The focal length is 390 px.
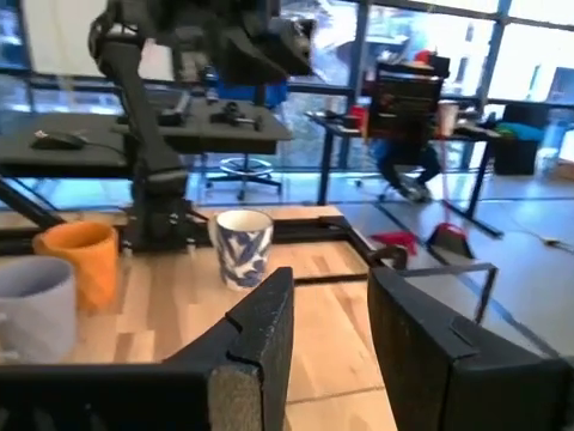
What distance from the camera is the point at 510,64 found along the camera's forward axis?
366.5 cm

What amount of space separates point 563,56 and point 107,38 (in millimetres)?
4478

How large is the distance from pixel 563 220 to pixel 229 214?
145.28 inches

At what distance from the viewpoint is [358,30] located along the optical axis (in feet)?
10.901

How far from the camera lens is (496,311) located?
2005mm

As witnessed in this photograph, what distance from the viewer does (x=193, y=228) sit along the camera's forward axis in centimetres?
72.0

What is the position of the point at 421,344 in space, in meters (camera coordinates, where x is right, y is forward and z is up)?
(0.025, 0.070, -0.024)

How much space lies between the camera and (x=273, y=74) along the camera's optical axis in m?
0.394

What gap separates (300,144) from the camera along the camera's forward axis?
369.9cm

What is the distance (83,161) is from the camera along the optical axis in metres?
0.947

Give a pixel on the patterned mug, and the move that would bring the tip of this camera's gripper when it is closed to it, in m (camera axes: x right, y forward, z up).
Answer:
[243,244], offset (-0.076, 0.454, -0.024)

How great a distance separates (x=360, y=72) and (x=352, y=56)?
15.4 cm

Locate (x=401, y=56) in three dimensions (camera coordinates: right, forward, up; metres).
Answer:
(1.049, 3.507, 1.453)

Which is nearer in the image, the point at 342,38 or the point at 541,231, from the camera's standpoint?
the point at 541,231

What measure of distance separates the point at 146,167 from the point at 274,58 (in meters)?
0.312

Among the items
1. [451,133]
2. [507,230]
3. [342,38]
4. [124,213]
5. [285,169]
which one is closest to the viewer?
[124,213]

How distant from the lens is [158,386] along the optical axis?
0.035m

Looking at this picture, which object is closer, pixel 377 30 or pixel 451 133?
pixel 451 133
